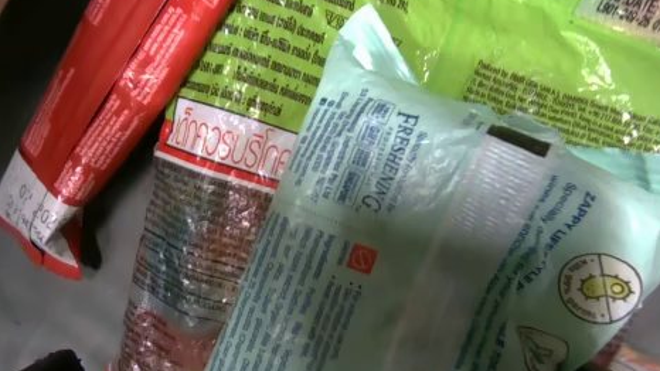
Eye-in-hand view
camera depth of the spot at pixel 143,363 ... 11.4 centimeters.
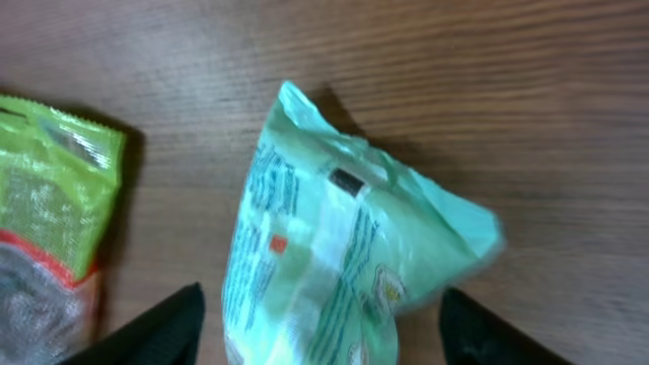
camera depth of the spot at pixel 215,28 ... 13.2 centimeters.
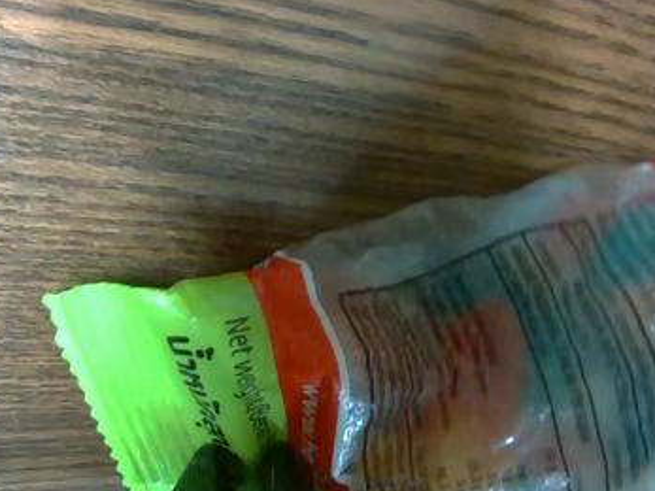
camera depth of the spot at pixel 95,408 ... 8.7 centimeters.
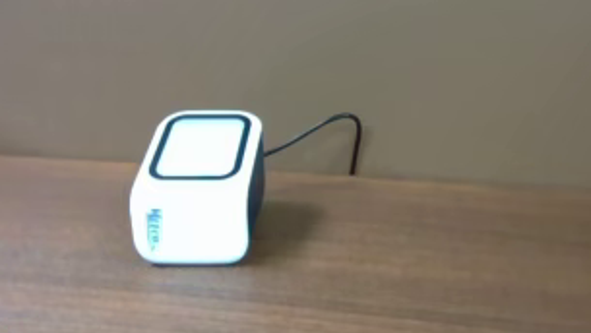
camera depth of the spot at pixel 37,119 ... 73.9 centimeters.
